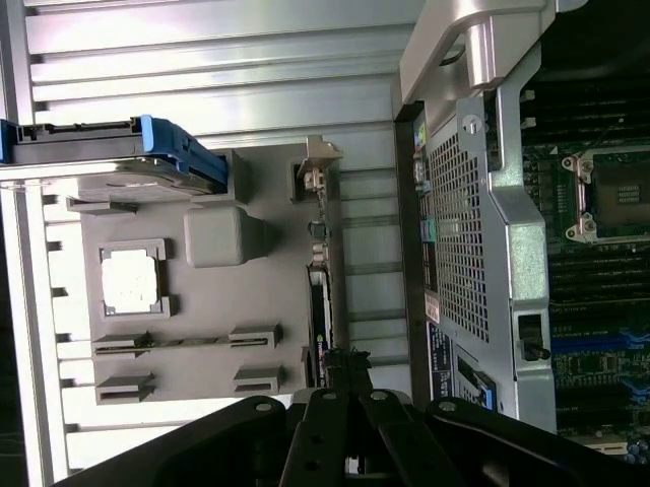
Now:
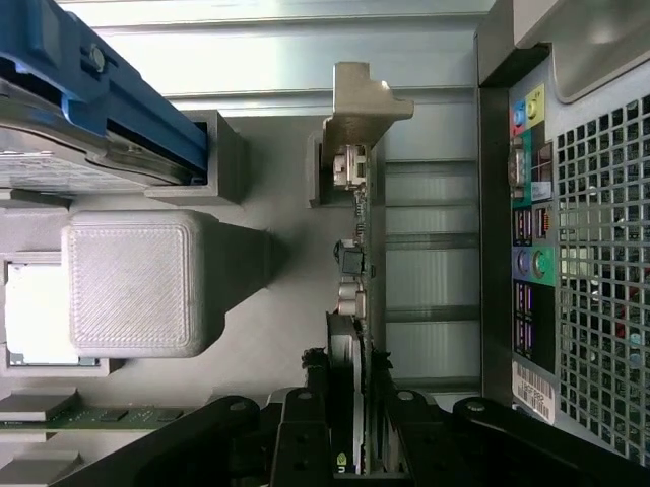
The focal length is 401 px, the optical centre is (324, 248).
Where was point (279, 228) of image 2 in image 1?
[272, 217]
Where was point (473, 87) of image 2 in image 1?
[391, 121]
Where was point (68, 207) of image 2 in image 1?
[135, 212]
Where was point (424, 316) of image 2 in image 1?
[369, 269]
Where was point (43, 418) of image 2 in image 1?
[132, 344]
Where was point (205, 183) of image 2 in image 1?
[226, 192]
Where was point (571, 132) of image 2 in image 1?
[434, 151]
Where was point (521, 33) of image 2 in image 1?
[404, 96]
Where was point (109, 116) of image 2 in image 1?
[189, 165]
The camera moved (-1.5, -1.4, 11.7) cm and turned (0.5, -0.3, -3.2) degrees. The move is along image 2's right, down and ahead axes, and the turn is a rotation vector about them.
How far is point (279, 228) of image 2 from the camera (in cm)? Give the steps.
Match in image 1: (272, 217)
Lens distortion: small
Without the rotation = (272, 217) rotated by (-0.5, 0.3, 3.2) degrees = (276, 218)
Disparity in y = 218 - 228 = -10 px
Pixels from centre = 218 - 248 = -30 px
Depth = (focal length * move down - pixels from centre * move ahead) / disparity = (401 * (-1.4) - (-30) * 11.7) / (-10) = (-561.4 - (-351)) / (-10) = -210.4 / (-10) = 21.0 cm
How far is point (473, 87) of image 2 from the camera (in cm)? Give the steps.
Match in image 1: (391, 121)
Lens distortion: small
Without the rotation = (391, 121) rotated by (-0.5, 0.3, 3.2) degrees = (400, 129)
Disparity in x = 400 - 473 = -73 px
Pixels from centre = 400 - 324 = 76 px
Depth = (focal length * move right - pixels from centre * move ahead) / disparity = (401 * (-1.5) - 76 * 11.7) / (-73) = (-601.5 - 889.2) / (-73) = -1490.7 / (-73) = 20.4 cm
